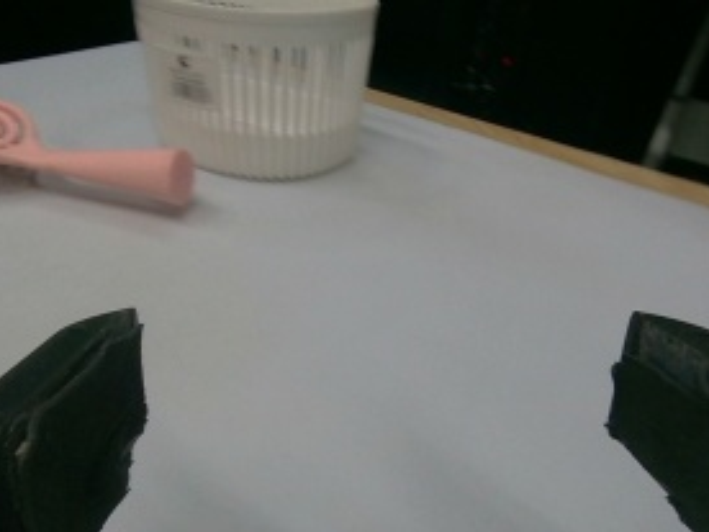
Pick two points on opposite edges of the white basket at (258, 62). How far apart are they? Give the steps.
Physical span ≈ 13.4 cm
Edges: (152, 89), (363, 89)
Span in the image = 363 - 152 = 211 px
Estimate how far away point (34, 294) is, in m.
0.255
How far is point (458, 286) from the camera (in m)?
0.277
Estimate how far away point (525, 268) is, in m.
0.293
